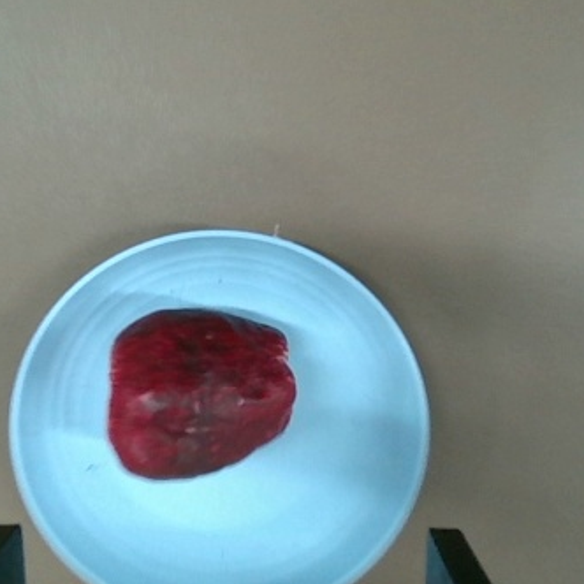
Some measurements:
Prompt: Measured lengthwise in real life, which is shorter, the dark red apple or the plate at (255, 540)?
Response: the dark red apple

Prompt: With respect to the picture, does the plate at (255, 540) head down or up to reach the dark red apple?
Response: up

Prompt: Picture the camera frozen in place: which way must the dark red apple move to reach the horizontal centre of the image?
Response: right

